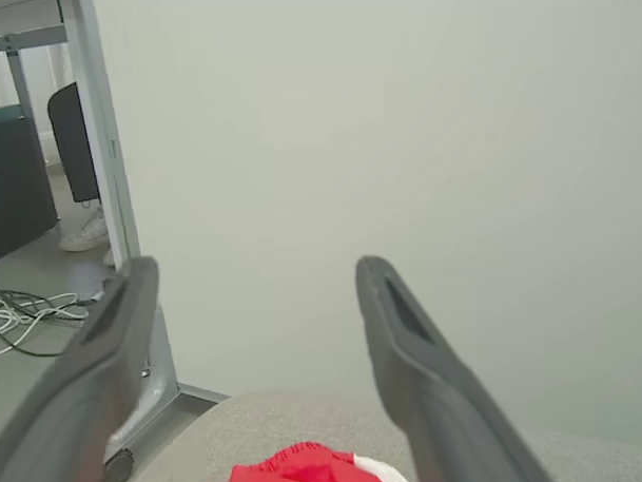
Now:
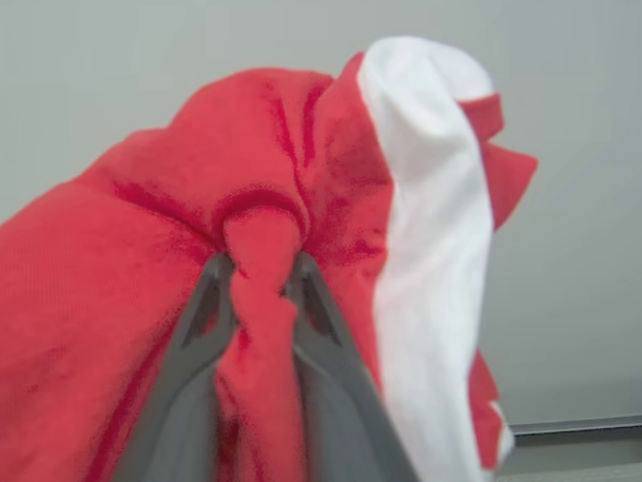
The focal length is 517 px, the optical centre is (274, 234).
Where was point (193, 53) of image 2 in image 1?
[473, 60]
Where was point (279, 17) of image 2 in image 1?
[556, 39]
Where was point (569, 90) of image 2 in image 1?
out of view
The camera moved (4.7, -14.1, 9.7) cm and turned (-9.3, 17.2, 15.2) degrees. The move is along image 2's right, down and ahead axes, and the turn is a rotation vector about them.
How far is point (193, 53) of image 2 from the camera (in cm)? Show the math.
Same point in image 1: (473, 60)
Lens distortion: small
Corrected for the turn = (473, 60) rotated by (9.3, -17.2, -15.2) degrees = (255, -54)
Disparity in y = -54 - 53 = -107 px
Pixels from centre = -54 - 234 = -288 px
Depth = (focal length * move down - pixels from centre * move ahead) / disparity = (517 * (-14.1) - (-288) * 9.7) / (-107) = (-7289.7 - (-2793.6)) / (-107) = -4496.1 / (-107) = 42.0 cm
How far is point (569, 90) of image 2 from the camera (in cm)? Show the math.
Same point in image 1: out of view, so can't triangulate
Depth by eye: about 40.2 cm
